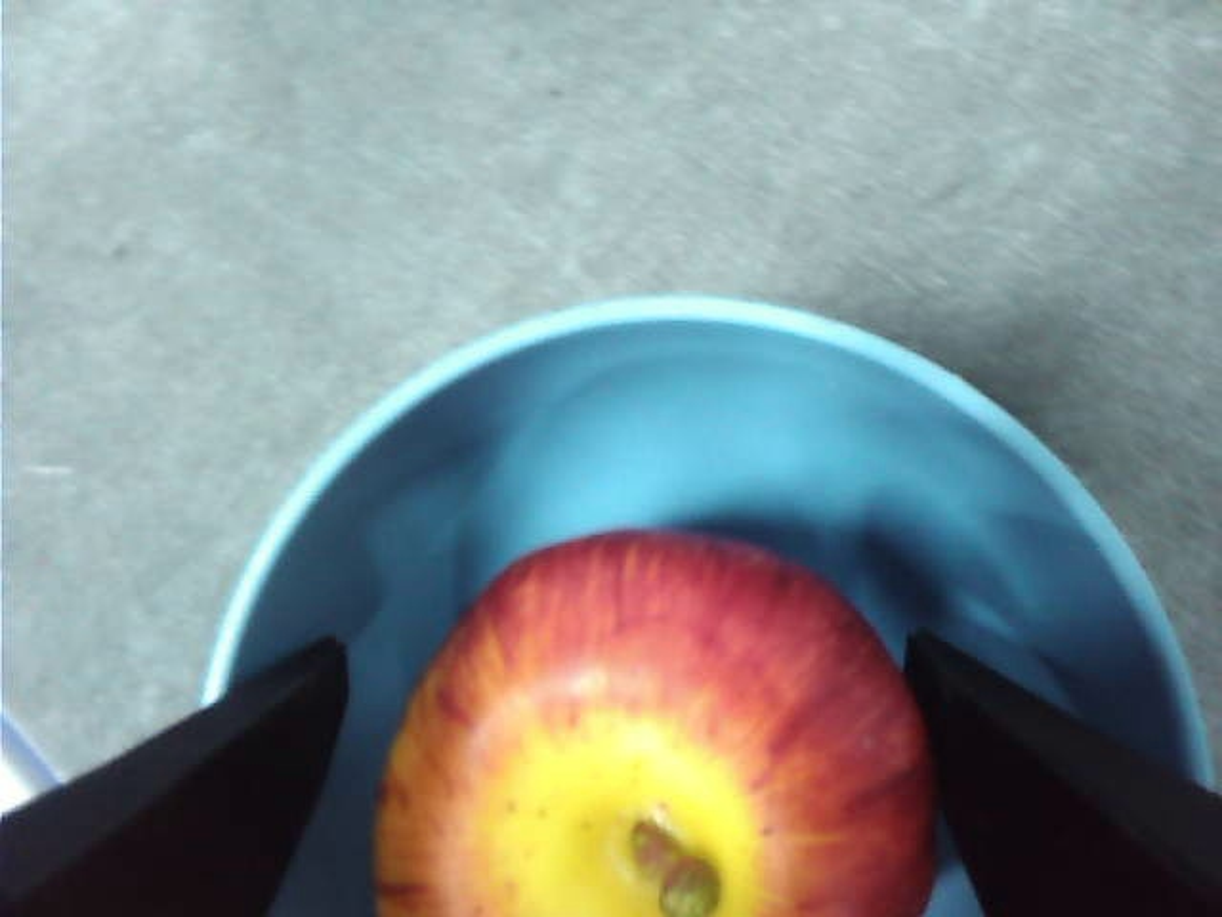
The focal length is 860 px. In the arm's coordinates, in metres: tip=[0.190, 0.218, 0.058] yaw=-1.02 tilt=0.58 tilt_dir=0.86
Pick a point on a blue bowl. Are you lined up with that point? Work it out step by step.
Blue bowl: at (631, 411)
Where the gripper would land: (633, 662)
Offset right in the picture ≈ -0.002 m
Offset up in the picture ≈ 0.037 m
Picture right, in the arm's axes = (cos(yaw), sin(yaw)) = (cos(-1.02), sin(-1.02)) = (0.523, -0.852)
Picture up, in the arm's axes = (-sin(yaw), cos(yaw)) = (0.852, 0.523)
Move = offset right * picture right + offset up * picture up = -0.002 * (0.523, -0.852) + 0.037 * (0.852, 0.523) = (0.030, 0.021) m
Goal = tip + move = (0.190, 0.218) + (0.030, 0.021) = (0.220, 0.239) m
Length of the move = sqrt(0.030^2 + 0.021^2) = 0.037 m
Lined up (within 0.02 m)? 0.037 >= 0.02, so no
